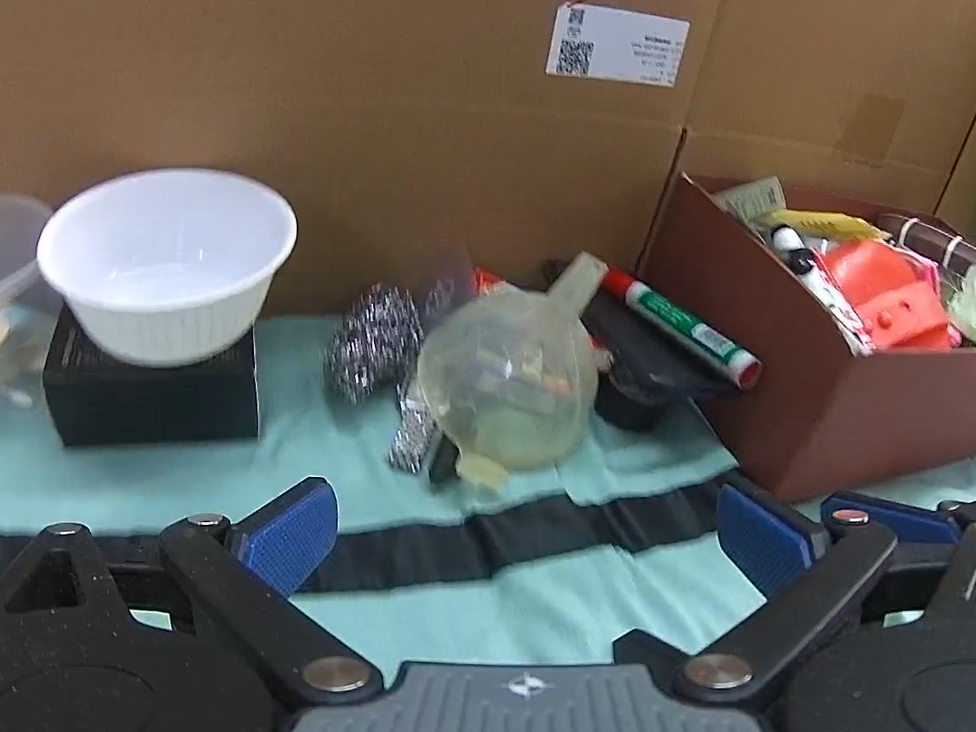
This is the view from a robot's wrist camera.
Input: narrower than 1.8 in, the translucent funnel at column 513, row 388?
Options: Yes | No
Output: No
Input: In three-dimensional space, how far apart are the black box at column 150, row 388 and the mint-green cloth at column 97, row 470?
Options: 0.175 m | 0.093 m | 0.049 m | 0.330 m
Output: 0.049 m
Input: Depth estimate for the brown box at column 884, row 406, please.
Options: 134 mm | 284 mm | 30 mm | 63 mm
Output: 284 mm
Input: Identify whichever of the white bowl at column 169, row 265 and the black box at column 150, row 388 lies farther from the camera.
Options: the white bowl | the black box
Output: the white bowl
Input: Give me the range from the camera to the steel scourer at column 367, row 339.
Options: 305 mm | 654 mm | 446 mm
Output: 305 mm
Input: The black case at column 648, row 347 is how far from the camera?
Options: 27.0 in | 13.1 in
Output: 13.1 in
